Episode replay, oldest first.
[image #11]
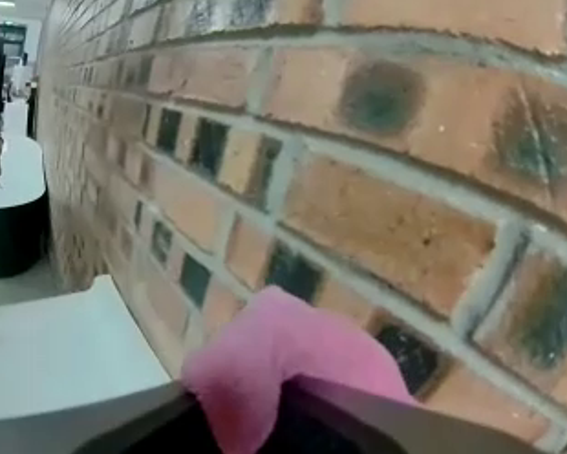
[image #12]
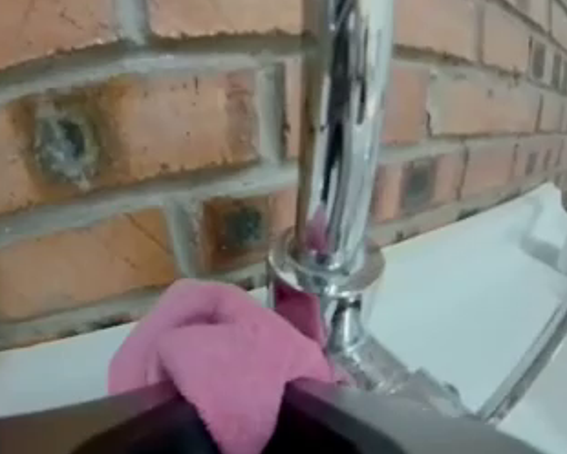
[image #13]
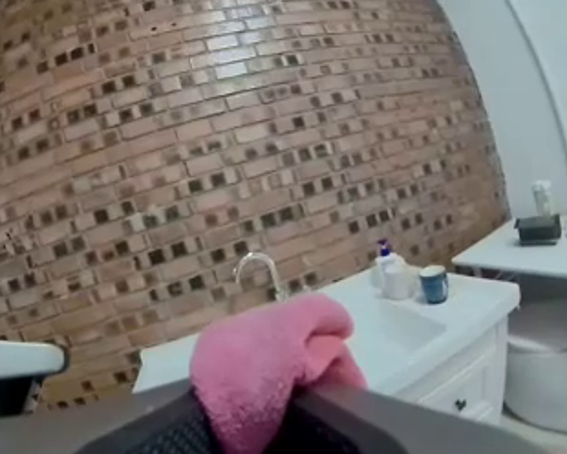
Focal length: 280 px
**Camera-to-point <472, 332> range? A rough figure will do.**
55 cm

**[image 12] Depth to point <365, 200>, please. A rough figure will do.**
8 cm

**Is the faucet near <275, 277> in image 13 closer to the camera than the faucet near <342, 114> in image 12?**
no

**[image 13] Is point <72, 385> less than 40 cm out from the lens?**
no

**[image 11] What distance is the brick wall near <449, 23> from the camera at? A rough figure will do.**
10 cm

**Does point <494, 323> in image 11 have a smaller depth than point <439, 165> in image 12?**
yes

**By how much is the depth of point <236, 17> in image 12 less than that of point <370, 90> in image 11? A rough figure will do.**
3 cm

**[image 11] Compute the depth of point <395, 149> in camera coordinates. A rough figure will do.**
13 cm

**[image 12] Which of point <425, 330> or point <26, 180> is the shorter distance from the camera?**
point <26, 180>

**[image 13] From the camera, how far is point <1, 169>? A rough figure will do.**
66 cm

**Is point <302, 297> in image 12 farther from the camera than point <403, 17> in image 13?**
no

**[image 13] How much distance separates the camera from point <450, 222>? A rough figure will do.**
117 cm

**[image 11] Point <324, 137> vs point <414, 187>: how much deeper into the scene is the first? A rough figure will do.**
3 cm

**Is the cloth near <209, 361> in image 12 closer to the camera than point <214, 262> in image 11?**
yes

